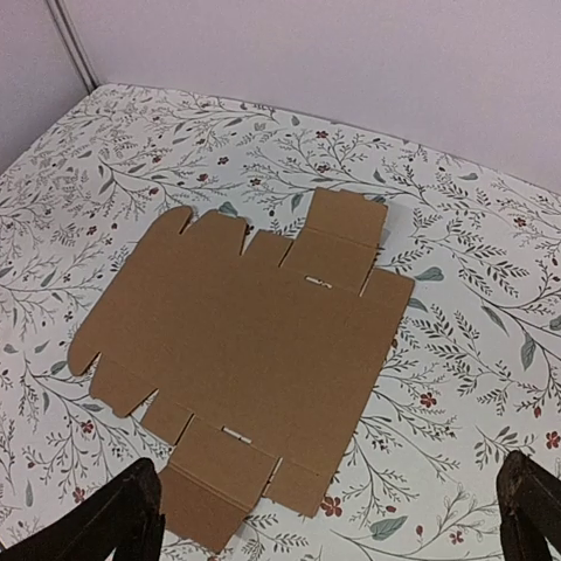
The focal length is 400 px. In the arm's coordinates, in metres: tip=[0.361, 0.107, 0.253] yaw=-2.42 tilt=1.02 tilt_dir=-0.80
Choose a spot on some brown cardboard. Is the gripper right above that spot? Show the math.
Brown cardboard: at (261, 345)
Going straight down, the gripper lands at: (351, 503)
Error right in the picture ≈ -0.083 m
Error up in the picture ≈ 0.151 m
Picture right, in the arm's axes = (cos(yaw), sin(yaw)) = (cos(-2.42), sin(-2.42)) = (-0.751, -0.661)
Picture up, in the arm's axes = (-sin(yaw), cos(yaw)) = (0.661, -0.751)
Move = error right · picture right + error up · picture up = -0.083 · (-0.751, -0.661) + 0.151 · (0.661, -0.751) = (0.162, -0.059) m
Target = tip + move = (0.361, 0.107) + (0.162, -0.059) = (0.523, 0.048) m
Distance to move = √(0.162² + (-0.059)²) = 0.172 m
Lined up (within 0.02 m)? 0.172 ≥ 0.02, so no
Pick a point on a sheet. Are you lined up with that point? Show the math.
Sheet: at (521, 351)
Going straight down, the gripper lands at: (351, 503)
Error right in the picture ≈ 0.173 m
Error up in the picture ≈ 0.127 m
Picture right, in the arm's axes = (cos(yaw), sin(yaw)) = (cos(-2.42), sin(-2.42)) = (-0.751, -0.661)
Picture up, in the arm's axes = (-sin(yaw), cos(yaw)) = (0.661, -0.751)
Move = error right · picture right + error up · picture up = 0.173 · (-0.751, -0.661) + 0.127 · (0.661, -0.751) = (-0.046, -0.210) m
Target = tip + move = (0.361, 0.107) + (-0.046, -0.210) = (0.315, -0.103) m
Distance to move = √((-0.046)² + (-0.210)²) = 0.215 m
Lined up (within 0.02 m)? 0.215 ≥ 0.02, so no
